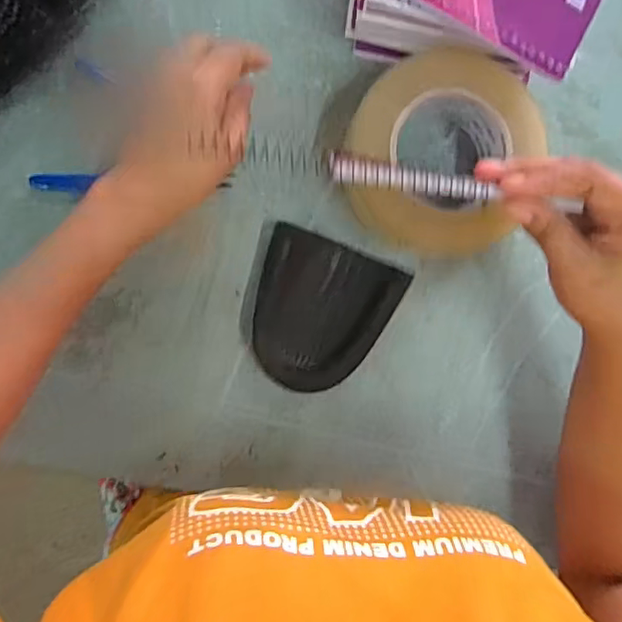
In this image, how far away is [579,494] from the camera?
1.224 ft

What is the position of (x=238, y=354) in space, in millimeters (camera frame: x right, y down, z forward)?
(-52, 31, 413)

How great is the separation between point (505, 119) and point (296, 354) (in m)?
0.21

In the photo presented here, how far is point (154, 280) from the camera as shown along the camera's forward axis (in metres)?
0.40

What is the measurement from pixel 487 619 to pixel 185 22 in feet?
1.31

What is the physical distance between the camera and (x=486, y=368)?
426 mm

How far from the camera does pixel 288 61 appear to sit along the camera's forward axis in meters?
0.40

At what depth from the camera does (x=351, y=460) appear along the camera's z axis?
0.42 metres

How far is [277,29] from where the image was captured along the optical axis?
396mm

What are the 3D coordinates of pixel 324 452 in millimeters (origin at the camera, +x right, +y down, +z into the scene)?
(10, 103, 419)

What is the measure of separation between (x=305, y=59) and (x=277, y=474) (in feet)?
0.98

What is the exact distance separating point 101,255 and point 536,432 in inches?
13.16

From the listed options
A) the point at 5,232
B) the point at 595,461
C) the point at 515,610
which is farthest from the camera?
the point at 5,232

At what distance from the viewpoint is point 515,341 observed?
422 mm

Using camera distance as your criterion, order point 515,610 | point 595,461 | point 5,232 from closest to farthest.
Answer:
point 515,610 → point 595,461 → point 5,232

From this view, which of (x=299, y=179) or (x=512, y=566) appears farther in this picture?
(x=299, y=179)

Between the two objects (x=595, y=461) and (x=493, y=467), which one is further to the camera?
(x=493, y=467)

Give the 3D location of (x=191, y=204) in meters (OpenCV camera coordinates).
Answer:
(-0.068, -0.061, 0.324)

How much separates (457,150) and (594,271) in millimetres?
164

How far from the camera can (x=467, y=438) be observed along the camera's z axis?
0.43 meters

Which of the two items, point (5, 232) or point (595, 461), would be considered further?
point (5, 232)

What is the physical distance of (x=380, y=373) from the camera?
0.42 metres

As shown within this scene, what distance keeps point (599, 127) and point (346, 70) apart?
0.20 metres
